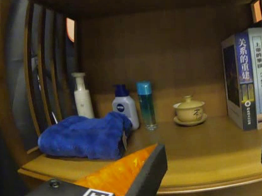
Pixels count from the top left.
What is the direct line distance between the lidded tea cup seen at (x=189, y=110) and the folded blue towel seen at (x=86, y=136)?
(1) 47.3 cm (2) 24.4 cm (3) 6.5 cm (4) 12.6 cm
2
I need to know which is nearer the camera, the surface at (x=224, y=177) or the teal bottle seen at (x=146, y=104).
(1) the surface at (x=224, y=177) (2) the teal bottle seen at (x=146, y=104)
1
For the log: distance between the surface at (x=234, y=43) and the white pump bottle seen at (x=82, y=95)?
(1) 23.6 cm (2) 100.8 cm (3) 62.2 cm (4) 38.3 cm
4
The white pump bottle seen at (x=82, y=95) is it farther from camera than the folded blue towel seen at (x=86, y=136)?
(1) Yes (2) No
1
